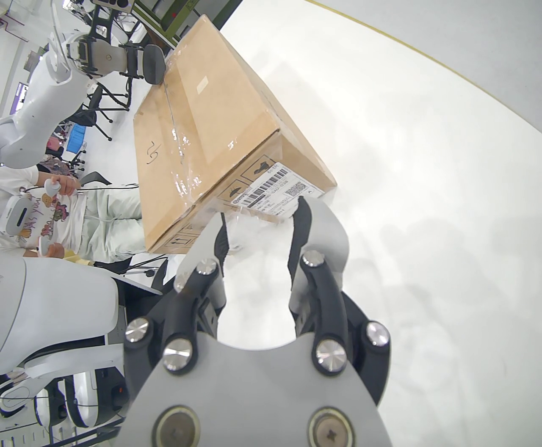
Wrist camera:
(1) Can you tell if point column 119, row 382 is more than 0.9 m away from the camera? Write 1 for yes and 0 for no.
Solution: 1
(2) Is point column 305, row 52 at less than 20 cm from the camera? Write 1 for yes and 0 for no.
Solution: 0
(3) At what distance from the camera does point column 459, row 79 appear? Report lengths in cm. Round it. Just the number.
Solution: 21
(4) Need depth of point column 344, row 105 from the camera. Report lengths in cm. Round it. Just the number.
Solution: 30
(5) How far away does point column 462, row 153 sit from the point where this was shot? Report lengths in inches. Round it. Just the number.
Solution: 8
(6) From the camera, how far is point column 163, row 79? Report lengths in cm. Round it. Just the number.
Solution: 34
